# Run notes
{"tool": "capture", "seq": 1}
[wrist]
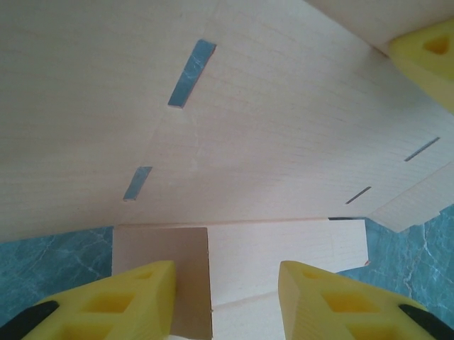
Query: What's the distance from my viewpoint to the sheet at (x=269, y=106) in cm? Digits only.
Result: 9.0
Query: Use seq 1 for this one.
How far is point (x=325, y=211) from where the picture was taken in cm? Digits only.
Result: 18.7
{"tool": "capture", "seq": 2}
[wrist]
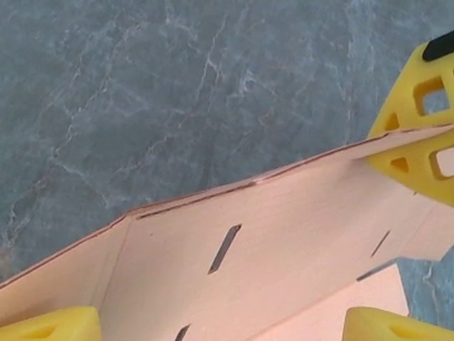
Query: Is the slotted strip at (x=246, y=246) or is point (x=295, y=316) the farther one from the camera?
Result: point (x=295, y=316)
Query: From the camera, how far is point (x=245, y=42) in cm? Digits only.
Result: 38.9
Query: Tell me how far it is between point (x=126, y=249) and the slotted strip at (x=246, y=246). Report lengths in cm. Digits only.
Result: 5.3
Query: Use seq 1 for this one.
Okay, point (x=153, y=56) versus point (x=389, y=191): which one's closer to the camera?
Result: point (x=153, y=56)
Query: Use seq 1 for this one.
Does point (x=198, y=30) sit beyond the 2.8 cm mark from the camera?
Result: yes
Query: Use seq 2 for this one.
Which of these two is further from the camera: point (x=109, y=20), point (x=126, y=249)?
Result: point (x=109, y=20)
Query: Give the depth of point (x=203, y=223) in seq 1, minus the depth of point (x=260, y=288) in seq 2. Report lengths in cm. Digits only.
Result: -4.8
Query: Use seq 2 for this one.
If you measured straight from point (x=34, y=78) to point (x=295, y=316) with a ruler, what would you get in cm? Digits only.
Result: 20.7
